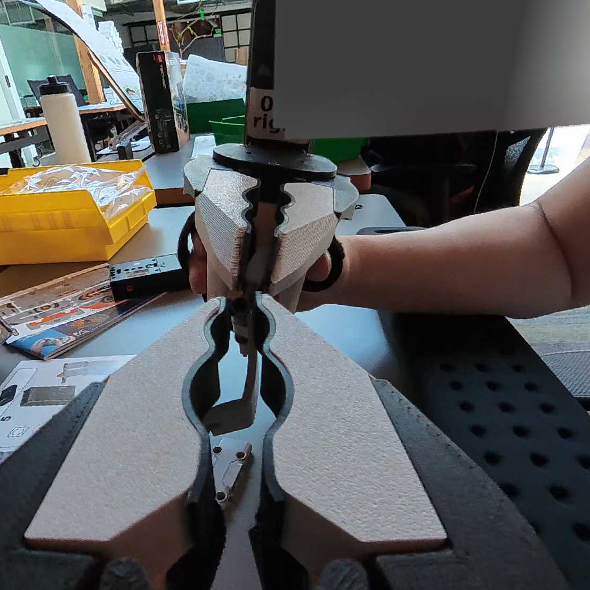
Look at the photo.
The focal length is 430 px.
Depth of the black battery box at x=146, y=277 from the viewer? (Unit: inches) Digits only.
18.7
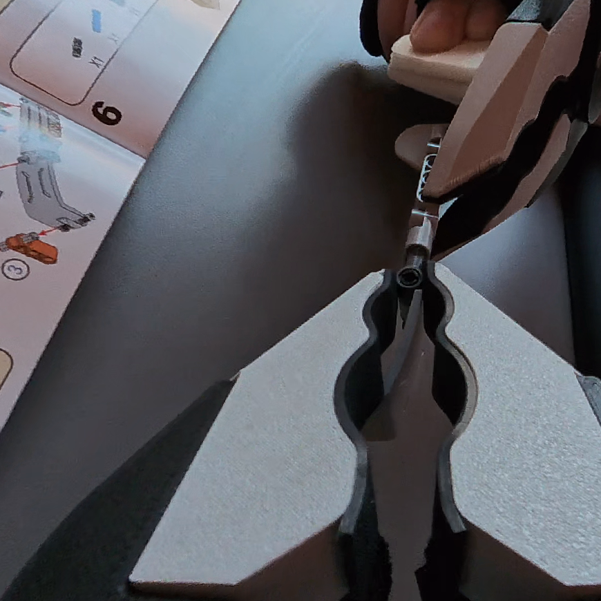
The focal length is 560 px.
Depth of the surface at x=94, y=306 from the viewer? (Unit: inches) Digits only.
6.2
